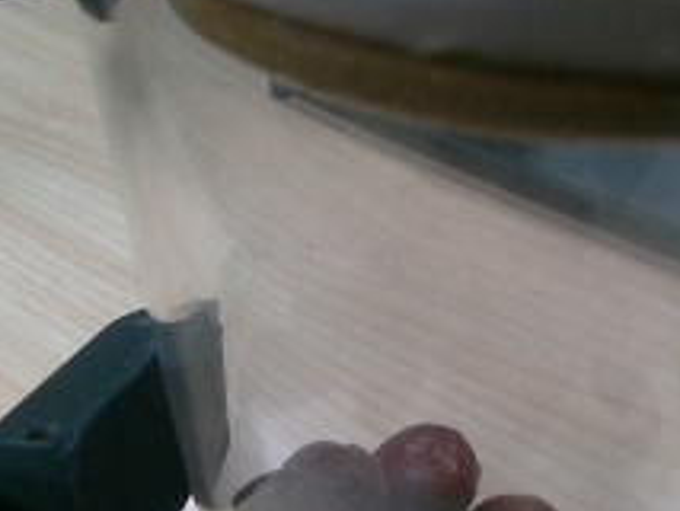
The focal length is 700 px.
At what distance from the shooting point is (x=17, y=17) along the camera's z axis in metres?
0.429

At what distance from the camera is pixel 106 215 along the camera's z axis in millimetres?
269

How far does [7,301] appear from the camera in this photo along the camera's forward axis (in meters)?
0.232

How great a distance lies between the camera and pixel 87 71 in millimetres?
371

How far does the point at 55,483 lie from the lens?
2.65 inches

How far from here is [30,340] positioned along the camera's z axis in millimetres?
218

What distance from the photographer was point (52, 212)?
0.272 m

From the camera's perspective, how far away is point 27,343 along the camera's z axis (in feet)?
0.711

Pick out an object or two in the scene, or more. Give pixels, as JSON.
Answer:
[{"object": "jar", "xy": [461, 273]}]
